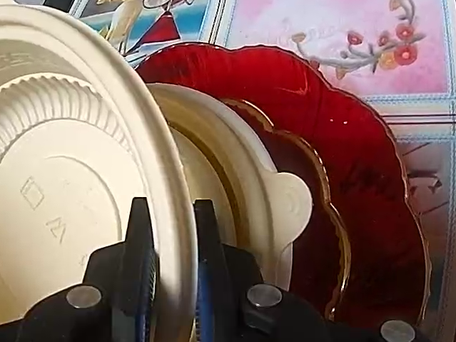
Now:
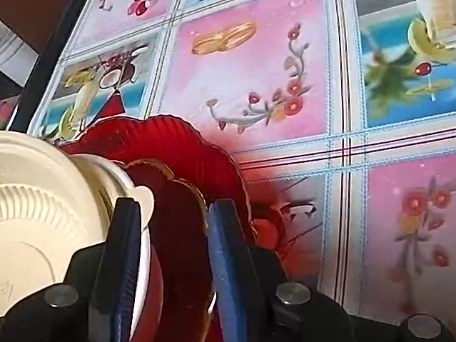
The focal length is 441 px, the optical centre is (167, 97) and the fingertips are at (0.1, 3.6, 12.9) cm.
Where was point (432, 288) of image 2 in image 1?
out of view
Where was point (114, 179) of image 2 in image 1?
[210, 110]
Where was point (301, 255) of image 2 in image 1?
[424, 239]
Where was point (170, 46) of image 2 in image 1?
out of view
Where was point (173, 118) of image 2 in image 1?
[276, 49]
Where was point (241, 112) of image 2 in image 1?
[339, 53]
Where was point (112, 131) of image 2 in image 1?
[188, 59]
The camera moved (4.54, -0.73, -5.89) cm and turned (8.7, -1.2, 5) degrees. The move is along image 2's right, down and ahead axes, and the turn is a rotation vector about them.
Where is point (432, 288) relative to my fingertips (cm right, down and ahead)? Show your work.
In image 1: out of view, so can't triangulate
Depth by eye ≈ 14.5 cm
Right of the camera ≈ 10.9 cm
Down from the camera ≈ 7.8 cm
From the fingertips = (right, down, depth) - fingertips = (10.9, 7.8, 14.5) - (0.1, 3.6, 12.9) = (10.8, 4.2, 1.6) cm
Would closing now pinch that exact spot? no
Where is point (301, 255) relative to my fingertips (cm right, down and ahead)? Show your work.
In image 1: (424, 239)
Lens distortion: too large to triangulate
Depth by eye ≈ 19.2 cm
Right of the camera ≈ 6.4 cm
Down from the camera ≈ 7.5 cm
From the fingertips = (right, down, depth) - fingertips = (6.4, 7.5, 19.2) - (0.1, 3.6, 12.9) = (6.3, 3.9, 6.3) cm
Would closing now pinch that exact spot? no
